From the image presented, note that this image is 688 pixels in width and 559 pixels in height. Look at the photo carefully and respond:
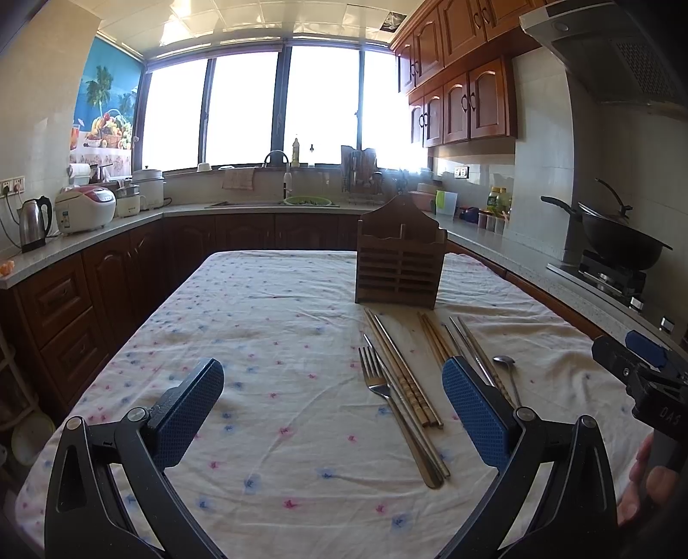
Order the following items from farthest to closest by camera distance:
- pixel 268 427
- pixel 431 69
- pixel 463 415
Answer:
1. pixel 431 69
2. pixel 268 427
3. pixel 463 415

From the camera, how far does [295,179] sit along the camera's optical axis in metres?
1.825

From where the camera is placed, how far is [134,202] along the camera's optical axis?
123.3 centimetres

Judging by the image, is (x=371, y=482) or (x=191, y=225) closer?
(x=371, y=482)

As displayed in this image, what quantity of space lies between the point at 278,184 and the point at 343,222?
69.9 centimetres

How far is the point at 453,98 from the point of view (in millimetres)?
1143

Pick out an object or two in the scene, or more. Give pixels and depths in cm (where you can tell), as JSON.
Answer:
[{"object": "slatted wooden utensil holder", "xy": [400, 262], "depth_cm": 41.4}, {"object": "metal fork", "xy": [379, 383], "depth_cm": 26.0}, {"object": "sink", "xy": [275, 203]}, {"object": "cloth-covered table", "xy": [275, 327], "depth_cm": 35.7}, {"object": "kettle", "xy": [33, 224]}, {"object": "long metal spoon", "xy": [505, 360], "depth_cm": 28.2}]

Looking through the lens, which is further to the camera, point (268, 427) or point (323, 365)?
point (323, 365)

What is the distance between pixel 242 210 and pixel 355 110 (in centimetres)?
133.0

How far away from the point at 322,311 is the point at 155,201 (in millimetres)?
1777

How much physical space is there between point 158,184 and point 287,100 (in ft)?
3.961

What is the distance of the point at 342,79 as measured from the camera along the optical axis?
175.0 cm

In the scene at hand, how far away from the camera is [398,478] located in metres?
0.154

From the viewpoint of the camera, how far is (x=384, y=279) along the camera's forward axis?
1.411ft

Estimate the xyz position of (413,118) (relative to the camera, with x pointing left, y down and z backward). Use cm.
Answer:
(-64.1, -127.3, -171.0)

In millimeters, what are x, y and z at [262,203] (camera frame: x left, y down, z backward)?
(471, -548, -1744)

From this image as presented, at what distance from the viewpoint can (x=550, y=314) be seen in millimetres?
405

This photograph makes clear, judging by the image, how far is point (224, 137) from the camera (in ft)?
6.031
